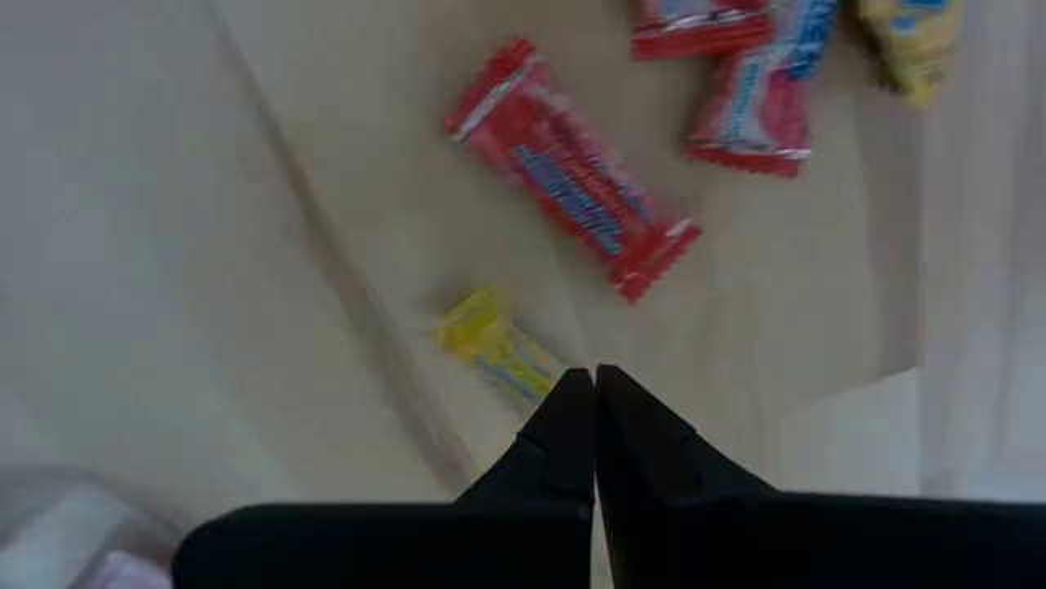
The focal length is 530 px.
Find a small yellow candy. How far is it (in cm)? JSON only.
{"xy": [497, 347], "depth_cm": 13.9}
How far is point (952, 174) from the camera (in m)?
0.132
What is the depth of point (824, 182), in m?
0.129
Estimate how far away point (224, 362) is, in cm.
13.3
